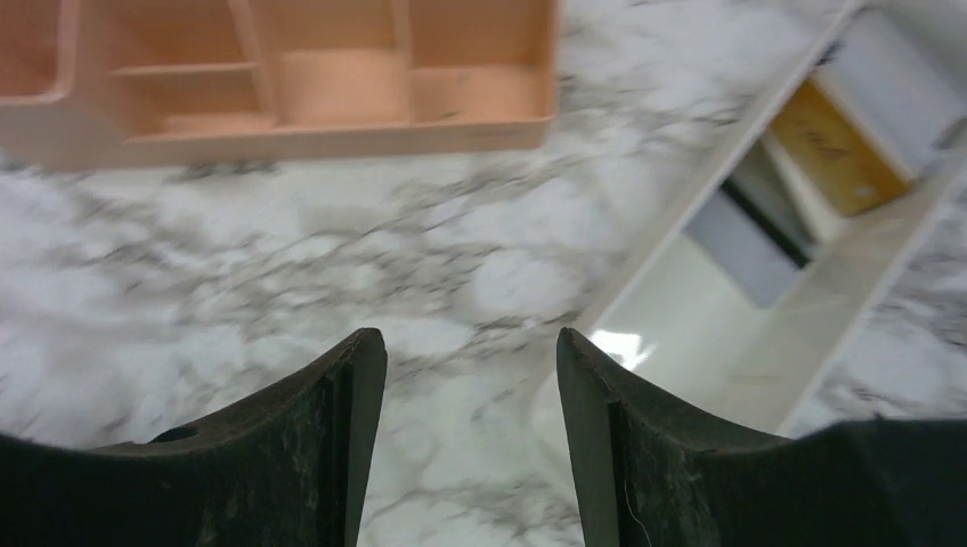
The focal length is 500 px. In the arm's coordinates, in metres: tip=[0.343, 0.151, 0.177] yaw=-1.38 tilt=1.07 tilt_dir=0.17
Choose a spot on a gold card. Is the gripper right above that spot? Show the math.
Gold card: pixel (830, 148)
Spot straight below the gripper: (471, 357)
Gap right in the picture ≈ 0.219 m
Gap up in the picture ≈ 0.123 m
Picture right, in the arm's axes = (cos(yaw), sin(yaw)) = (cos(-1.38), sin(-1.38)) = (0.190, -0.982)
Picture up, in the arm's axes = (-sin(yaw), cos(yaw)) = (0.982, 0.190)
Move = gap right × picture right + gap up × picture up = 0.219 × (0.190, -0.982) + 0.123 × (0.982, 0.190) = (0.162, -0.192) m
New position = tip + move = (0.343, 0.151) + (0.162, -0.192) = (0.505, -0.041) m
Distance to move = √(0.162² + (-0.192)²) = 0.251 m
Lined up (within 0.02 m)? 0.251 ≥ 0.02, so no
